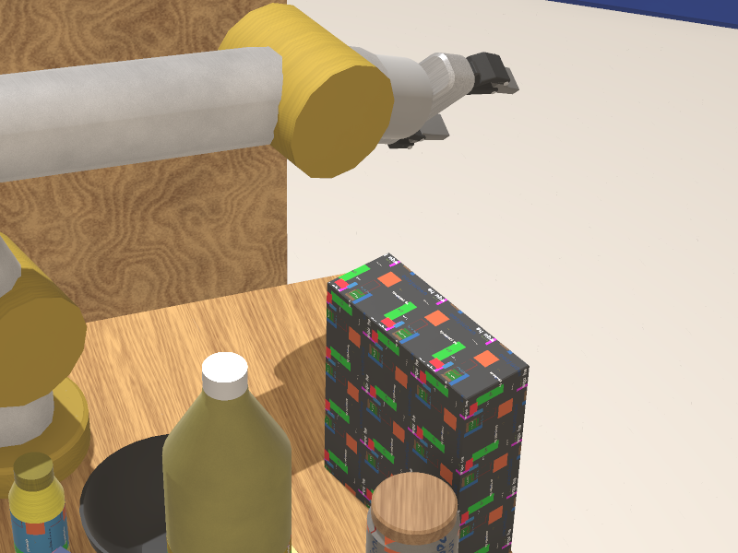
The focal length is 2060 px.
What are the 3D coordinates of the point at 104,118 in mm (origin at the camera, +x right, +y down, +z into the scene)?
(-197, -118, 1534)

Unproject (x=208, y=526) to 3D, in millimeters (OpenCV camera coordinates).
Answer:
(-108, 169, 1390)

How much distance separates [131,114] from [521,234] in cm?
154.0

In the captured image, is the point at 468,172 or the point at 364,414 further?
the point at 468,172

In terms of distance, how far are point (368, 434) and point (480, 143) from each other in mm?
1612

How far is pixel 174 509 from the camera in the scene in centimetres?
140.1

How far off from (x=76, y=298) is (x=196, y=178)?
19.1cm

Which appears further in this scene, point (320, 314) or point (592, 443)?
point (592, 443)

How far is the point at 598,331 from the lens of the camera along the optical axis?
286.9cm

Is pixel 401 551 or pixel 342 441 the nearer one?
pixel 401 551

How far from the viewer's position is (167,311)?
1.870m

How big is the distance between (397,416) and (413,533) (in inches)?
4.82

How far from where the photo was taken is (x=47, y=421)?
1699 mm

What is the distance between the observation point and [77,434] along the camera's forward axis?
1.698m

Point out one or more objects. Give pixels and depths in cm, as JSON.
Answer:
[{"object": "bottle", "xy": [37, 506], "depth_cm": 157.5}, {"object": "jar", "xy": [412, 516], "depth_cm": 150.4}]

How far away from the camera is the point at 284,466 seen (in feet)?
4.565

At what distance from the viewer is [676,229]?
305.0 centimetres

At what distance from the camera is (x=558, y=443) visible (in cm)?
269.5
